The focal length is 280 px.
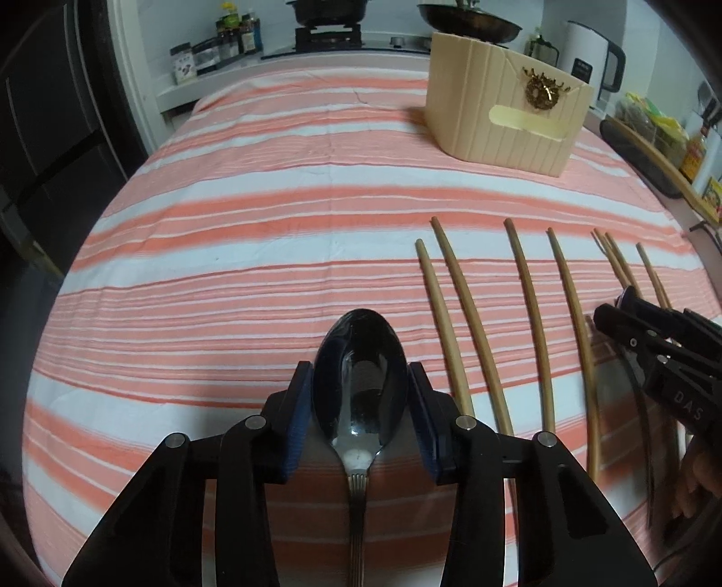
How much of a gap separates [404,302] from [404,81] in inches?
19.09

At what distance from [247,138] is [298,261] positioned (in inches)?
8.43

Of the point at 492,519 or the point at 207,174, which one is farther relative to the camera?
the point at 207,174

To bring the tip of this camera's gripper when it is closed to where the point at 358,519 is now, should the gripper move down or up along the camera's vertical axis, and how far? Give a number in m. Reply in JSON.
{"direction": "down", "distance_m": 0.054}

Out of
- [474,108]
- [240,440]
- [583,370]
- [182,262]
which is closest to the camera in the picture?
[240,440]

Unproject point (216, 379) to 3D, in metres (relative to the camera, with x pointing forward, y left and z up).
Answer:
(0.121, 0.070, -0.040)

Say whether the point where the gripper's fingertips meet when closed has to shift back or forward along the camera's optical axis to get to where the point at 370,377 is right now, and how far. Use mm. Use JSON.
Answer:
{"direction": "back", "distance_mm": 33}

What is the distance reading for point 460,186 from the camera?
0.21 meters

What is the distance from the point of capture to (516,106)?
0.18 m

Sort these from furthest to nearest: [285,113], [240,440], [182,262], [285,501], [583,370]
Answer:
[285,113], [182,262], [583,370], [285,501], [240,440]

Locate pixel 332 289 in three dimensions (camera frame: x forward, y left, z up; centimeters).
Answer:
(15.0, 1.4, 0.5)

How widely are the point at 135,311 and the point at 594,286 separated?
1.065 ft

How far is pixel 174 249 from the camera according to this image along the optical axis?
0.17 m

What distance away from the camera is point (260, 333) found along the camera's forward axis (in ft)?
0.44

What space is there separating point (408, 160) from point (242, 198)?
0.14 meters

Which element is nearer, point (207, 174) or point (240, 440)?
point (240, 440)

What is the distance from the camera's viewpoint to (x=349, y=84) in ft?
1.27

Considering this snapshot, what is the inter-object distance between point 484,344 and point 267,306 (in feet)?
0.38

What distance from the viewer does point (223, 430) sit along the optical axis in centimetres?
10.8

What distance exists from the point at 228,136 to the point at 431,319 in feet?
1.05

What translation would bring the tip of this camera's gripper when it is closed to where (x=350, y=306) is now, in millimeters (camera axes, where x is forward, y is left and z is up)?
(13, 4, 31)

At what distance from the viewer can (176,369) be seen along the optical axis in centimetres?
12.2

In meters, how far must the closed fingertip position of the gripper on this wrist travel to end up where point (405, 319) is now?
0.04

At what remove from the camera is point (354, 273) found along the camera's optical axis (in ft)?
0.51

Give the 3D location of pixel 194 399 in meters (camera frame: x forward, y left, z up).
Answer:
(0.115, 0.081, -0.050)

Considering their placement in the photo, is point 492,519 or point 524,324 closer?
point 492,519

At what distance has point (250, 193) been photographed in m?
0.20
